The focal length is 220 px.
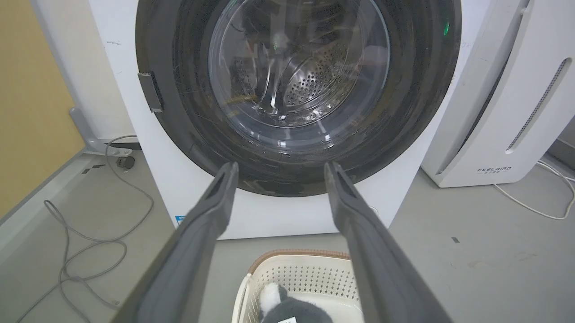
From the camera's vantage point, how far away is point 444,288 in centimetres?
54.3

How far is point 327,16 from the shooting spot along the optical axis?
0.35 meters

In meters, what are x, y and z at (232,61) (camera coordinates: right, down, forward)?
(-0.093, -0.165, 0.379)

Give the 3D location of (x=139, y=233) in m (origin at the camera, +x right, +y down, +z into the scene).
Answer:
(-0.460, 0.245, 0.673)

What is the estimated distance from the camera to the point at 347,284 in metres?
0.49

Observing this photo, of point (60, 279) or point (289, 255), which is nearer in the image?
point (289, 255)

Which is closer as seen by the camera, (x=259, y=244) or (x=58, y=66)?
(x=259, y=244)

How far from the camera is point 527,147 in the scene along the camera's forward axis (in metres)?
0.71

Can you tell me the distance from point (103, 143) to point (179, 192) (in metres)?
0.74

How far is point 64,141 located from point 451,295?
1380 millimetres

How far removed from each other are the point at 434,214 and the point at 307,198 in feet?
1.67

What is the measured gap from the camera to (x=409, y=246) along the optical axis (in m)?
0.64

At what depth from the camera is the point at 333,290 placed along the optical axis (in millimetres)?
512

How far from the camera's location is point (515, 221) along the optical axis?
2.317 ft

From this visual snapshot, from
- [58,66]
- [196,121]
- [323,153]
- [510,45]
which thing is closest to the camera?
[196,121]

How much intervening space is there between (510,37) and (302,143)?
624 mm

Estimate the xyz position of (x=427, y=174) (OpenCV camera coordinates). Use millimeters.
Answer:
(592, 76, 893)

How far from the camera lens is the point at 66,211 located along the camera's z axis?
740 millimetres

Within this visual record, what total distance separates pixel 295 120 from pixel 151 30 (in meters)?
0.29

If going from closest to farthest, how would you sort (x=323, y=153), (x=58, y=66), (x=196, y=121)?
(x=196, y=121), (x=323, y=153), (x=58, y=66)

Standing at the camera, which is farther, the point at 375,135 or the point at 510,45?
the point at 510,45

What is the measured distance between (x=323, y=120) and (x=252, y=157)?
16.9 centimetres

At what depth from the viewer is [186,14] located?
0.964 feet
